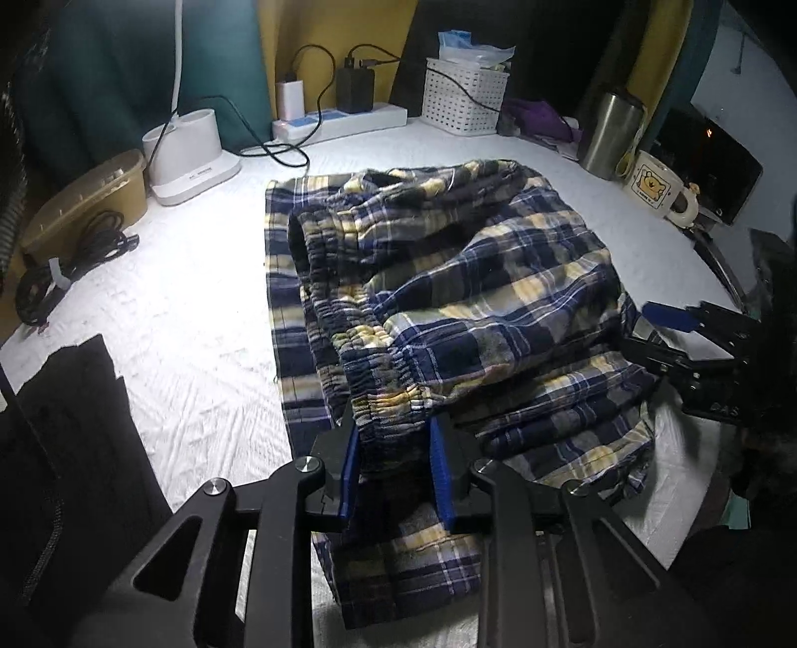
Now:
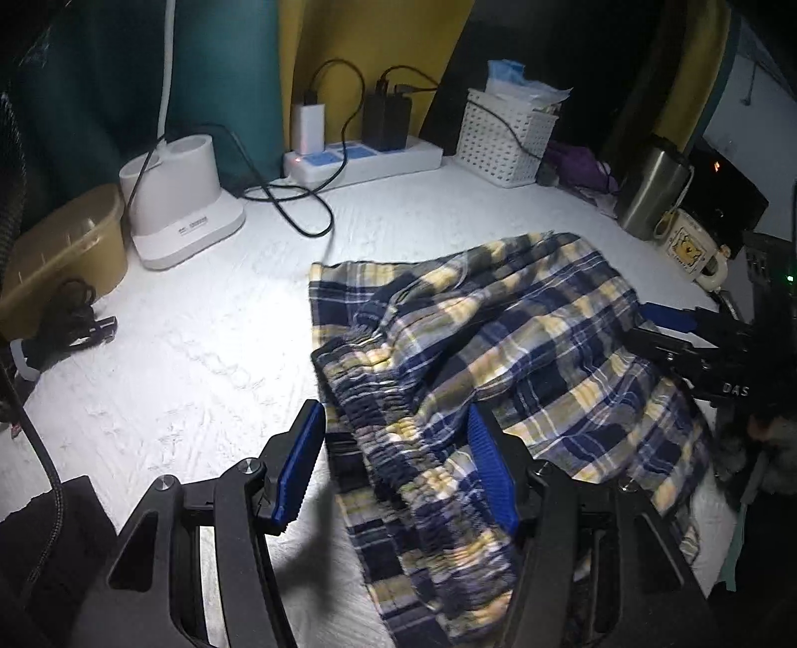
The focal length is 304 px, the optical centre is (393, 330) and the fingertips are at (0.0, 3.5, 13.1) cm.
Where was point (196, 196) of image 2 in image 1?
[203, 153]
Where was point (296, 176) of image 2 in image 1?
[282, 136]
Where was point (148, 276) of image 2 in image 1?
[164, 210]
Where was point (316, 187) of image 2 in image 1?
[297, 142]
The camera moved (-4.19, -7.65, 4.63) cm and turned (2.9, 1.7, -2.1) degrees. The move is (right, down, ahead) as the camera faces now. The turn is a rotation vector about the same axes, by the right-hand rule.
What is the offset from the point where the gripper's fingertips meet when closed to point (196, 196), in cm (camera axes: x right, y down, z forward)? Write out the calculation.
In image 1: (203, 153)
Lens distortion: too large to triangulate
Depth: about 20.8 cm
Right of the camera: about -17.4 cm
Down from the camera: about -11.8 cm
From the fingertips = (right, down, depth) - fingertips = (-17.4, -11.8, 20.8) - (0.0, 3.5, 13.1) = (-17.4, -15.3, 7.7) cm
Between the fingers? no
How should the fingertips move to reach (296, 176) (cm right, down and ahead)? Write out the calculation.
In image 1: (282, 136)
Lens distortion: too large to triangulate
Depth: about 27.2 cm
Right of the camera: about -9.9 cm
Down from the camera: about -15.9 cm
From the fingertips = (right, down, depth) - fingertips = (-9.9, -15.9, 27.2) - (0.0, 3.5, 13.1) = (-9.9, -19.4, 14.1) cm
Between the fingers? no
